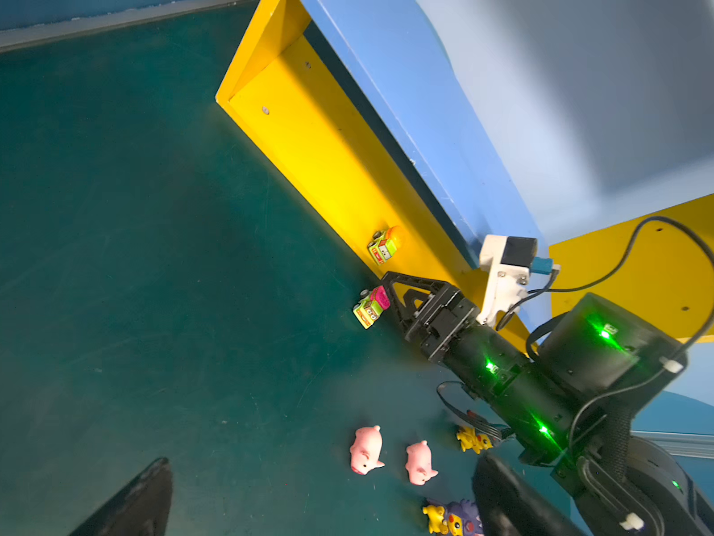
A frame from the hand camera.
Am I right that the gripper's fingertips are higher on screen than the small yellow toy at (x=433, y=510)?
Yes.
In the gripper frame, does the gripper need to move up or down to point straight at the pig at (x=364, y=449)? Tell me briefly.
The gripper should go down.
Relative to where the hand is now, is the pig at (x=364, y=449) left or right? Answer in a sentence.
With the gripper as reference, the pig at (x=364, y=449) sits to the right.
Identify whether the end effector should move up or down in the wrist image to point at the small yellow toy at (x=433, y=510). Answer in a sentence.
In the gripper's camera frame, the direction toward the small yellow toy at (x=433, y=510) is down.
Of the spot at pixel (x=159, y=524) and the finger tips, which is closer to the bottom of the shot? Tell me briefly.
The spot at pixel (x=159, y=524) is nearer the bottom of the shot than the finger tips.
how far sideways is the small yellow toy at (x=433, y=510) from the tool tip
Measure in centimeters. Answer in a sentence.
The lateral move that lines the hand up with the small yellow toy at (x=433, y=510) is 13.8 cm right.
